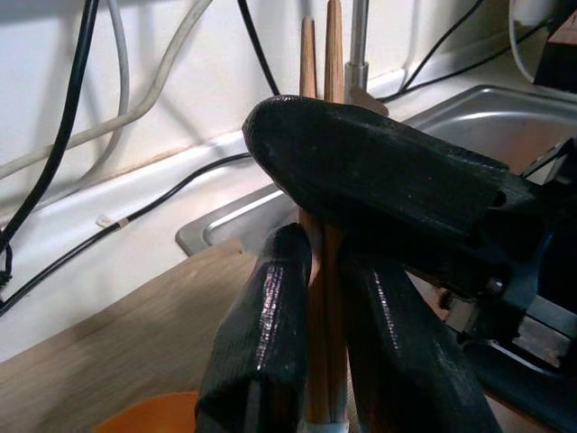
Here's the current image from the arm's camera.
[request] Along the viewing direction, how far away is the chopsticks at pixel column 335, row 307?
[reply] Estimated at 3.7 inches.
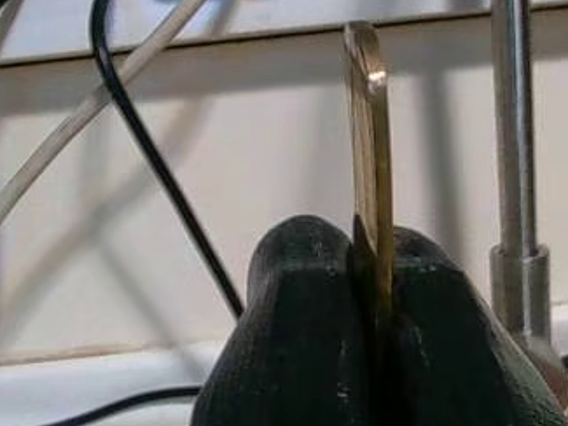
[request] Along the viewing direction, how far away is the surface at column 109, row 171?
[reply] Estimated at 14.8 inches.
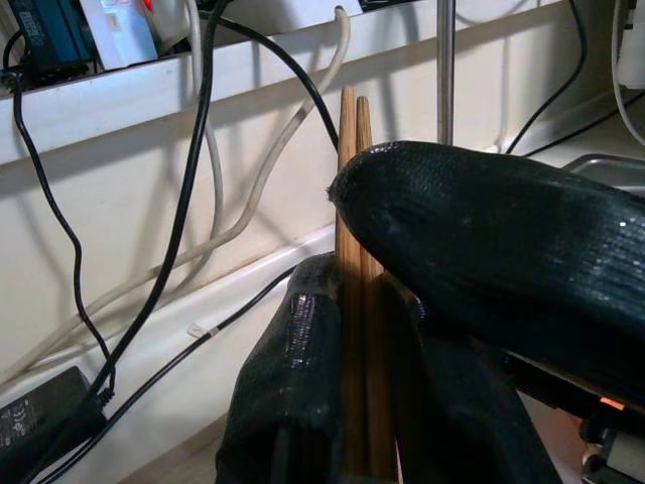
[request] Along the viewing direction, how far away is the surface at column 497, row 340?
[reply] Estimated at 2.4 inches.
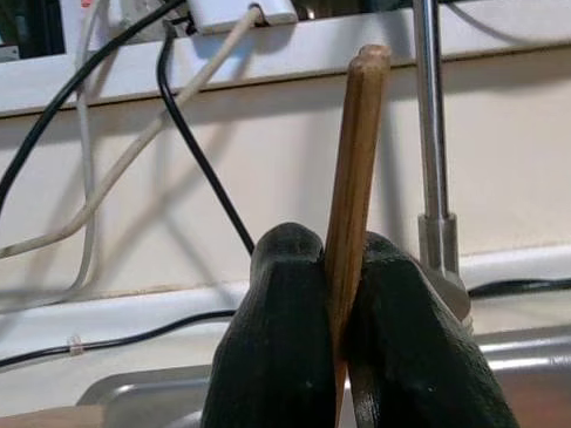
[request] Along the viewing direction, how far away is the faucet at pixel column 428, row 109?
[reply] Estimated at 12.5 inches.
